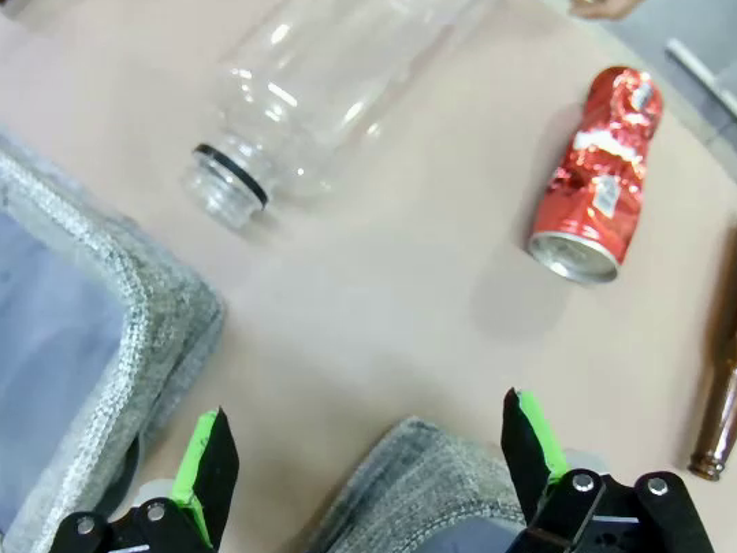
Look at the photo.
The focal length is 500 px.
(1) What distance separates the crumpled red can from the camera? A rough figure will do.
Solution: Estimated at 24 centimeters.
